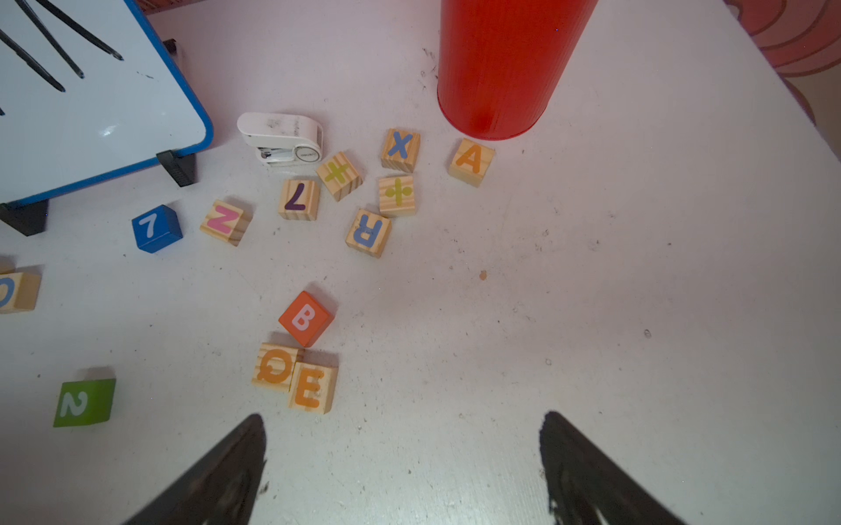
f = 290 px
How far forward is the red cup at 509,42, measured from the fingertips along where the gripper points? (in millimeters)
Something like 175 mm.

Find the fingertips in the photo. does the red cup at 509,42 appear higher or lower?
In the photo, the red cup at 509,42 appears higher than the fingertips.

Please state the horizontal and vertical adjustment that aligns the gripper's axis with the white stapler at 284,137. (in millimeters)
In the tool frame, pointing the fingers straight at the white stapler at 284,137 calls for a shift of 107 mm to the left and 64 mm up.

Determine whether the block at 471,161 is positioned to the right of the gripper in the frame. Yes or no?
Yes.

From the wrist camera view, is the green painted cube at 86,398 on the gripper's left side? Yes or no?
Yes.

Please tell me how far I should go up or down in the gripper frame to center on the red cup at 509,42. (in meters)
The TCP, moving up or down in gripper coordinates to center on the red cup at 509,42, needs to go 0.123 m up.

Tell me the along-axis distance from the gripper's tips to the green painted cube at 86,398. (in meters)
About 0.094 m along the axis.

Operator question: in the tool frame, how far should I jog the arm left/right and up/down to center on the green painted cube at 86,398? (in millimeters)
The gripper should go 248 mm to the left and 101 mm down.

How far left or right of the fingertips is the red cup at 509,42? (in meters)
I'd say 0.067 m to the right.

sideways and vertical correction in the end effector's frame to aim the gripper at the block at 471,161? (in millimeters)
To line the gripper up with the block at 471,161 in its own frame, it should move 55 mm to the right and 47 mm up.

